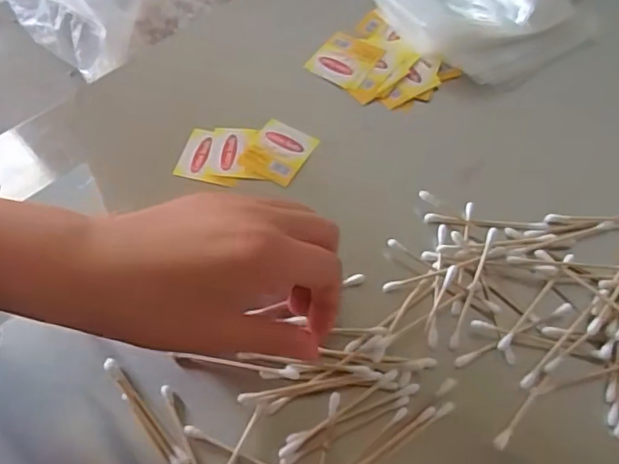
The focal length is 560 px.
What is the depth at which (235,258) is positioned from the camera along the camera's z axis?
0.778ft

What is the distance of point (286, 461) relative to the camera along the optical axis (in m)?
0.275

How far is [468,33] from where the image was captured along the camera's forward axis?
1.264ft

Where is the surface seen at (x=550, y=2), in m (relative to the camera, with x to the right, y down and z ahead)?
(0.175, -0.166, 0.404)

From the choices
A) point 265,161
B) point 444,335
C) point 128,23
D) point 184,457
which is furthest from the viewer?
point 128,23

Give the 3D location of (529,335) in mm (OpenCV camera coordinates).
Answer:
(121, 57, 306)

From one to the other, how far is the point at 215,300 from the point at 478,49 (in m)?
0.268

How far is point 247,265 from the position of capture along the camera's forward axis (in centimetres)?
24.0

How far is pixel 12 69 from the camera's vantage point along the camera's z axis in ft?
3.726

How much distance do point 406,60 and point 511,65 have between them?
0.237ft

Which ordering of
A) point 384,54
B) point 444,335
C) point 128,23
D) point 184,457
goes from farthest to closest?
point 128,23 > point 384,54 > point 444,335 > point 184,457

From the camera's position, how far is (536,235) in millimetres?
328

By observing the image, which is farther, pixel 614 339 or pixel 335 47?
pixel 335 47

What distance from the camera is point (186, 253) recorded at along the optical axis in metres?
0.236

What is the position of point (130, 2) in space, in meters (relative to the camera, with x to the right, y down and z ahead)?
(-0.299, -0.383, 0.930)

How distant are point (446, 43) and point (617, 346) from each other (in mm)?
221

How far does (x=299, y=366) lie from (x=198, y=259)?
0.096 m

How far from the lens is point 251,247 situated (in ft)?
0.785

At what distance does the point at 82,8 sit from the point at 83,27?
2.9cm

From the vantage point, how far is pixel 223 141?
37.7cm

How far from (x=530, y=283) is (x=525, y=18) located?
196 millimetres

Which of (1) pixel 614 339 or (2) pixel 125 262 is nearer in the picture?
(2) pixel 125 262
